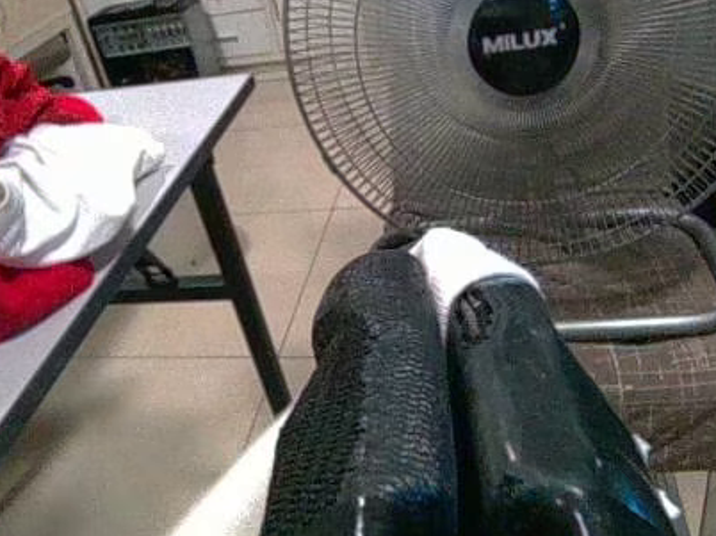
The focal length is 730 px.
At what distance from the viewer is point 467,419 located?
65 mm

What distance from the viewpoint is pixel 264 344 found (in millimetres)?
889

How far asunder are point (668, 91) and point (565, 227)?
18.7cm

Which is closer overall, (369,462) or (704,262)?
(369,462)

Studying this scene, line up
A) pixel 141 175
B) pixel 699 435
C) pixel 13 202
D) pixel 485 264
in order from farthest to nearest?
pixel 699 435 > pixel 141 175 > pixel 13 202 > pixel 485 264

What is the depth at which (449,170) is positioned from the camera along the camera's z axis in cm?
72.0

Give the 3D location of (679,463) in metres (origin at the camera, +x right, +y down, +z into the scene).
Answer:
(0.332, 0.203, 0.753)

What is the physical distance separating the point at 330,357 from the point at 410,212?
0.698m

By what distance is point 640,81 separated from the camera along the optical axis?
0.643 m

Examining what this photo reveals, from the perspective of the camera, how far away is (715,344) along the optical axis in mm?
728

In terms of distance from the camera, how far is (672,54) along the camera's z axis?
2.061 feet

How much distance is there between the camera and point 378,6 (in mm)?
642

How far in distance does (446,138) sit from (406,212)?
0.106m

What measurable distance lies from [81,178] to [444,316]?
0.439m

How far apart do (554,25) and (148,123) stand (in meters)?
0.375

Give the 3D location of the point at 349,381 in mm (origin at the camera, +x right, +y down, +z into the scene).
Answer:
(-1, 11, 69)

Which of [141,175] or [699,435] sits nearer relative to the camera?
[141,175]

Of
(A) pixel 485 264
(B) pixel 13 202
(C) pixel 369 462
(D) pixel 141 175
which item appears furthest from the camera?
(D) pixel 141 175

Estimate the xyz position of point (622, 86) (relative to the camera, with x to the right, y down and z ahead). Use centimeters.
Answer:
(23.9, -16.4, 64.4)

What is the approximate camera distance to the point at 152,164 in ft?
1.893

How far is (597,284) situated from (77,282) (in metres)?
0.581

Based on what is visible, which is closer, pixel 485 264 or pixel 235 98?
pixel 485 264

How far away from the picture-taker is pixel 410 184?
2.427 ft
